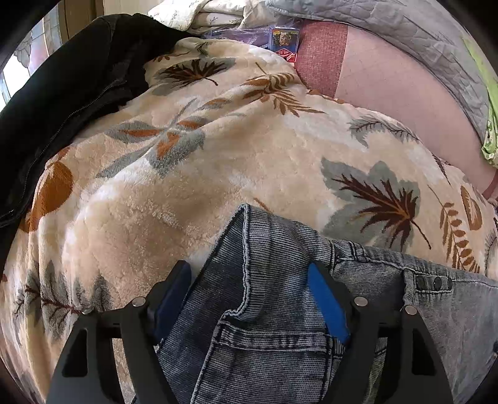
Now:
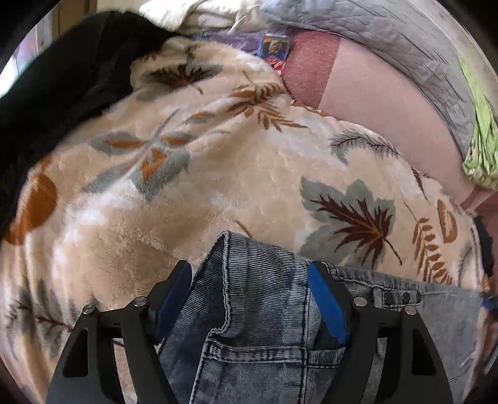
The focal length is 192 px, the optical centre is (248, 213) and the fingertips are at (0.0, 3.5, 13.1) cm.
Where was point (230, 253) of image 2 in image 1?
[251, 226]
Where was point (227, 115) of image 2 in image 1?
[243, 102]
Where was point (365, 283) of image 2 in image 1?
[395, 264]
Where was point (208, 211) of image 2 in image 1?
[224, 188]
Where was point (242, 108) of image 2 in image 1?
[257, 96]
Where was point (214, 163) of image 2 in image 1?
[230, 143]
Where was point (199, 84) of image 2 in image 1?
[213, 78]
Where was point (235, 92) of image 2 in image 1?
[249, 81]
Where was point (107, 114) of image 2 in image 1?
[123, 109]
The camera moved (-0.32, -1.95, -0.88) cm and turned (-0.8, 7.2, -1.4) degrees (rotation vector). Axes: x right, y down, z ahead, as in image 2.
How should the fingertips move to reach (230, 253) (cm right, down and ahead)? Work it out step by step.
Same point in image 1: (251, 226)
Lens distortion: small
Corrected for the turn = (251, 226) rotated by (0.8, -7.2, 1.4) degrees = (227, 223)
Disparity in y = 223 − 253 = -30 px
Pixels from centre = 223 − 213 = 10 px
Depth = (focal length × move down − pixels from centre × move ahead) ÷ disparity = (192 × (-1.95) − 10 × (-0.88)) ÷ (-30) = (-374.4 − (-8.8)) ÷ (-30) = -365.6 ÷ (-30) = 12.2 cm
Right of the camera = (x − centre x) × depth ÷ focal length = (230 − 248) × 12.2 ÷ 192 = -1.1 cm
Down from the camera = (y − centre y) × depth ÷ focal length = (253 − 213) × 12.2 ÷ 192 = 2.5 cm
Offset = (right, down, depth) − fingertips = (-1.1, 2.5, 12.2) − (0.0, 3.5, 13.1) = (-1.1, -1.0, -0.9) cm
Is that point where the fingertips would close? maybe
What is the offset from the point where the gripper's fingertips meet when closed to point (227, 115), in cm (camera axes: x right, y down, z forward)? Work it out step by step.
Same point in image 1: (243, 102)
Lens distortion: too large to triangulate
Depth ≈ 20.3 cm
Right of the camera ≈ -2.4 cm
Down from the camera ≈ -11.5 cm
Offset = (right, down, depth) − fingertips = (-2.4, -11.5, 20.3) − (0.0, 3.5, 13.1) = (-2.4, -15.0, 7.2) cm
Is that point where the fingertips would close? no
